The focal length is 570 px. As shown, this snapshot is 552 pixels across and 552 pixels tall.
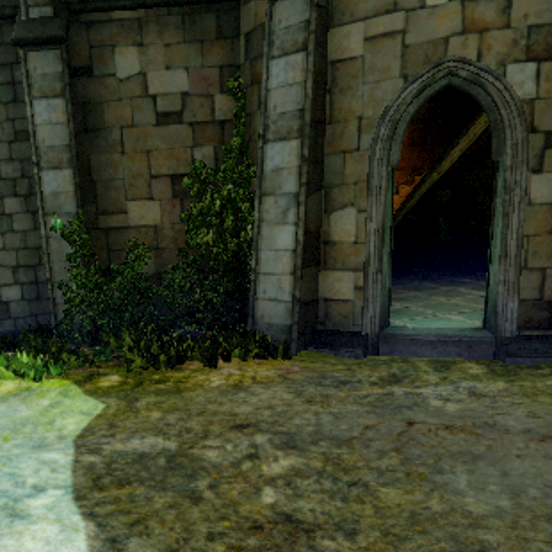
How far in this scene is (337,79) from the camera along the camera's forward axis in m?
9.28

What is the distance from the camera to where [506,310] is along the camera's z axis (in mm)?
8682

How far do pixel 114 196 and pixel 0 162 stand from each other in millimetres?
2125

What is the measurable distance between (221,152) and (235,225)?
135 cm

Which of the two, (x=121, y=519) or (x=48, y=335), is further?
(x=48, y=335)

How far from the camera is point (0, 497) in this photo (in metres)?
3.82

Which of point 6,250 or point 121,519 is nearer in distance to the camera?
point 121,519

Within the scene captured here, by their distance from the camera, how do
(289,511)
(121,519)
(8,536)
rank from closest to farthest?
(8,536), (121,519), (289,511)

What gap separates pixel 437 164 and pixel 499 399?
938 cm

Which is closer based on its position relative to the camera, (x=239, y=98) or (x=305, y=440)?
(x=305, y=440)

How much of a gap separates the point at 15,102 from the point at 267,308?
583 cm

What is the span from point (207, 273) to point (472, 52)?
5165 mm

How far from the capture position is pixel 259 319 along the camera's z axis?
938 centimetres

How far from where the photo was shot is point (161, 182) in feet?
34.7

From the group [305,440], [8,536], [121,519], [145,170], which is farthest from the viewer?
[145,170]

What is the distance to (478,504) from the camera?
14.3 ft

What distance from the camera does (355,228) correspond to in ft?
30.3

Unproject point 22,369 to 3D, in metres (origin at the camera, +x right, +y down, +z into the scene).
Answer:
(-3.72, 1.36, 7.79)

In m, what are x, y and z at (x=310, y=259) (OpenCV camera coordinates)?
(0.48, -0.20, 9.30)

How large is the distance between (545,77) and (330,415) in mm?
5438

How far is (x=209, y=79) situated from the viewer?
10.7 meters

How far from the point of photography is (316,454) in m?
5.22

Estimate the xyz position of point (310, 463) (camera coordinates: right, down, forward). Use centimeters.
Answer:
(30, 171, 504)
